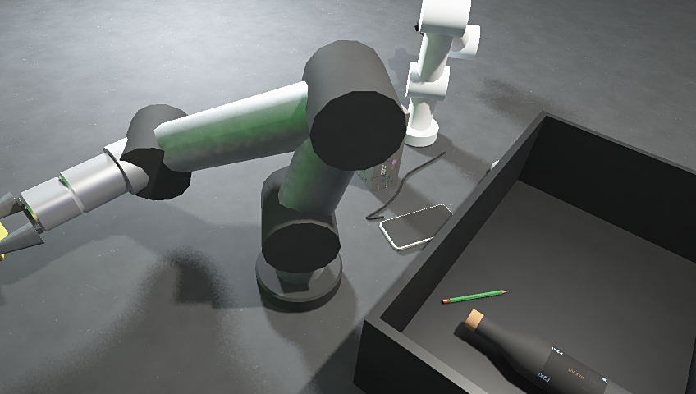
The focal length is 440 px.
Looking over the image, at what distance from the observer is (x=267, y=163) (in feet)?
3.152

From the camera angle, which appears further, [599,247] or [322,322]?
[599,247]

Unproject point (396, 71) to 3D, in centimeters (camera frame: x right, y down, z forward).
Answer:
(14.3, -37.0, 130.5)

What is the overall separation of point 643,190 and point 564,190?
13.9 cm

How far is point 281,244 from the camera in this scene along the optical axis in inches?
23.66

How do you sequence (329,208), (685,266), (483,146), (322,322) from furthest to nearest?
(483,146) > (685,266) > (322,322) > (329,208)

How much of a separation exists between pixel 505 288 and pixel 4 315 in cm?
79.0

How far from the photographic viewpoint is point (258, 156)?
0.605 m

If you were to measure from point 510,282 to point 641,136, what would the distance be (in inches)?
26.44

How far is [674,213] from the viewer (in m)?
0.811

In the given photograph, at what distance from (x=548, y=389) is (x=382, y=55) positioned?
104.9 cm

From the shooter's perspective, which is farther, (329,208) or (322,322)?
(322,322)

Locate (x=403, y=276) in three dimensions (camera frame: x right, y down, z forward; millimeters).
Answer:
(70, 100, 559)

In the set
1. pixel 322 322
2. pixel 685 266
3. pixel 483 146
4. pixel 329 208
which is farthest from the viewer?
pixel 483 146

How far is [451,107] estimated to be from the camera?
3.874ft

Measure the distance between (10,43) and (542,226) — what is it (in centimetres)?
148.0

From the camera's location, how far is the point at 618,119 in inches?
47.05

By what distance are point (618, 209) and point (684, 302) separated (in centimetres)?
19.5

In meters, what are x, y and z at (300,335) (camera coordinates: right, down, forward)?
(-0.072, 0.210, 0.676)

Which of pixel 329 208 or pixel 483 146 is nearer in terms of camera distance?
pixel 329 208

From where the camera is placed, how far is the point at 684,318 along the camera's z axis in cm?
74.4

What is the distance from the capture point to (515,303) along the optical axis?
74.1cm

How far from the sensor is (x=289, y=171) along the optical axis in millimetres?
588
